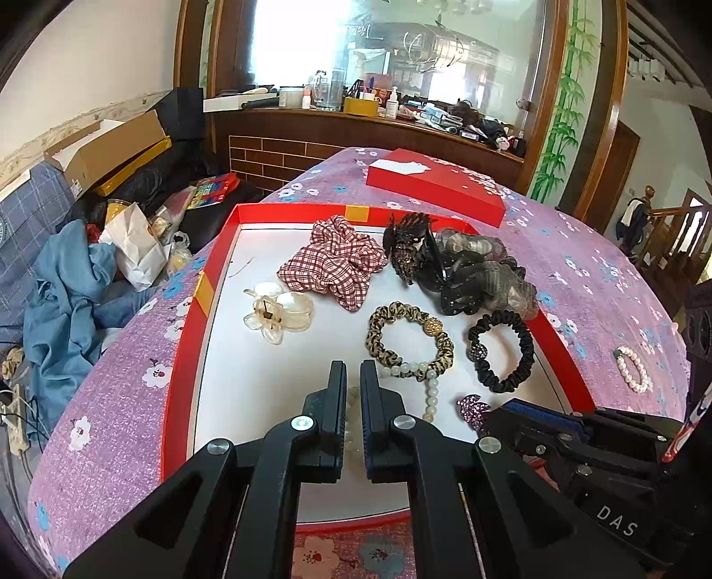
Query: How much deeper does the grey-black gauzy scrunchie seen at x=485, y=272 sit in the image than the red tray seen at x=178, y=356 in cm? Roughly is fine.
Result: 5 cm
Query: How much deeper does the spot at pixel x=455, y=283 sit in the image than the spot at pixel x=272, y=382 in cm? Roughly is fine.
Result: 4 cm
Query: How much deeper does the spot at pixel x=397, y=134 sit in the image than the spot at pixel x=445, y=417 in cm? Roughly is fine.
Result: 56 cm
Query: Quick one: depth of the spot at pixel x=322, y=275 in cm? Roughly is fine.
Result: 18 cm
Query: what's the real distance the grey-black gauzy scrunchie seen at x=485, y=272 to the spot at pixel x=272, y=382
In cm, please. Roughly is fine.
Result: 16 cm
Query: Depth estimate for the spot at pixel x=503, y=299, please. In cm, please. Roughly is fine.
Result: 17 cm
